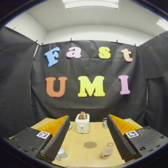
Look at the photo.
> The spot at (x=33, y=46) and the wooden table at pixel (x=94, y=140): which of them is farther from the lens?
spot at (x=33, y=46)
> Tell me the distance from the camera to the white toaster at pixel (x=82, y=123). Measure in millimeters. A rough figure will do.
551
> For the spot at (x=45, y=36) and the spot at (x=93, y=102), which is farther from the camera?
spot at (x=45, y=36)
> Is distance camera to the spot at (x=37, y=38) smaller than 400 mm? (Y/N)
N.
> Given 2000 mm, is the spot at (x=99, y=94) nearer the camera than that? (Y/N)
Y.
